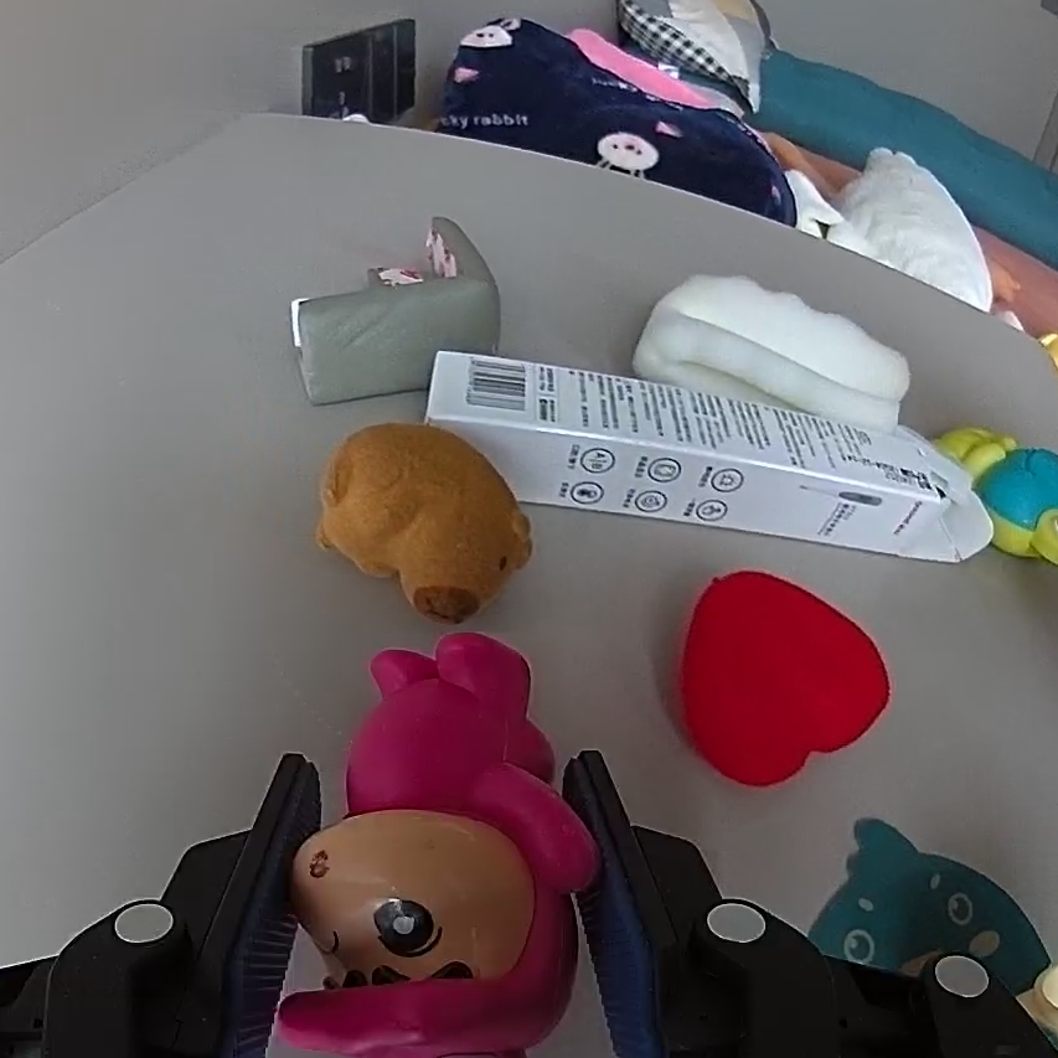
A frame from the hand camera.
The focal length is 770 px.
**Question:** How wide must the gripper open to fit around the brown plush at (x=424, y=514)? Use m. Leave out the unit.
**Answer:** 0.045

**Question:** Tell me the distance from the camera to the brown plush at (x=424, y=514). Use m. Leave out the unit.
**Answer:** 0.153

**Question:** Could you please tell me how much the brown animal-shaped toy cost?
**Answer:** Sorry, the photo can't show that.

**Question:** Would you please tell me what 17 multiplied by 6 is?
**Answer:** 17 multiplied by 6 is 102.

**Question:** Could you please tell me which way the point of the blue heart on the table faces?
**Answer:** The heart is actually red, and its point faces the upper left.

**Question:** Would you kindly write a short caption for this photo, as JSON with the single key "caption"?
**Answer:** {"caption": "A black gripper around a pink-hooded figure on a grey table scattered with toys and a box"}

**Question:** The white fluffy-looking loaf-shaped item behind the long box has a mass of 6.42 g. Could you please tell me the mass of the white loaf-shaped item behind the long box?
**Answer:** Its mass is given as 6.42 g.

